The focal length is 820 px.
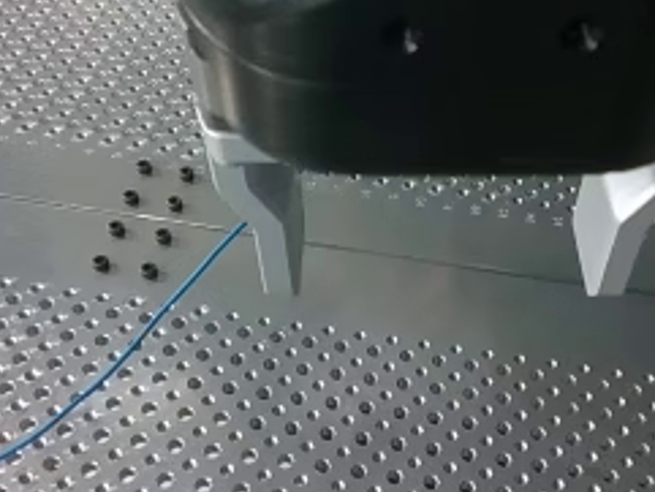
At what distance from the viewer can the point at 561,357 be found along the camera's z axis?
50.5 centimetres

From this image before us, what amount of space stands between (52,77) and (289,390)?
1.093 feet

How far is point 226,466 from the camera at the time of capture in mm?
449

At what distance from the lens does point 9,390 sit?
0.477 meters

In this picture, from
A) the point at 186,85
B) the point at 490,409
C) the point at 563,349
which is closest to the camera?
the point at 490,409

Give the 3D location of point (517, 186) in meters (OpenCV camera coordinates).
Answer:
(0.141, -0.044, 0.604)

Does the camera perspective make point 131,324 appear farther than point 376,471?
Yes

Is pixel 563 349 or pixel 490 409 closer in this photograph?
pixel 490 409

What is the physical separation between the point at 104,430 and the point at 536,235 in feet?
1.020

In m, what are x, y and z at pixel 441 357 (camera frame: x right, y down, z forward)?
(0.070, 0.068, 0.501)

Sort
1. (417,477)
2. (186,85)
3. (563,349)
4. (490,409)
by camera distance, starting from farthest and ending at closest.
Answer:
(186,85) > (563,349) > (490,409) > (417,477)

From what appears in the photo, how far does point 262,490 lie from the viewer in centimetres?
43.9

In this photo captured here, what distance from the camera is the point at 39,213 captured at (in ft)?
1.834

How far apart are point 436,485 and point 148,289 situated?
21.3 cm

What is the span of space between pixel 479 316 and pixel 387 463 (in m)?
0.121

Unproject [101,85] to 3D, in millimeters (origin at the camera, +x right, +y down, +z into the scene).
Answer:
(-173, -123, 650)

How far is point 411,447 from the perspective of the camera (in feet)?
1.510

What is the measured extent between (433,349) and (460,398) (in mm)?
36

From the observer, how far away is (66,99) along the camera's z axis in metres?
0.637

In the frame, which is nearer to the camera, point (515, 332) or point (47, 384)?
point (47, 384)

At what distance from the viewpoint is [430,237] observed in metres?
0.566

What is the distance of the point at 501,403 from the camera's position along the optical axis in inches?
18.96

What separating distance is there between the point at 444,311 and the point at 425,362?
4.2 centimetres
